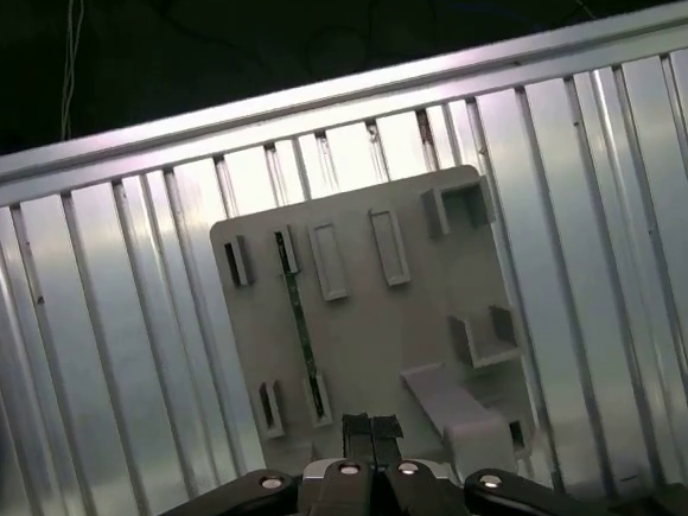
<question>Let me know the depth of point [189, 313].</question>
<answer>~357 mm</answer>
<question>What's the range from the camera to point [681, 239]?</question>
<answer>~368 mm</answer>
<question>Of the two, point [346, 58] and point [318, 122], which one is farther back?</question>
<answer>point [346, 58]</answer>
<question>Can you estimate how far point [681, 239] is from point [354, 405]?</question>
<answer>~288 mm</answer>
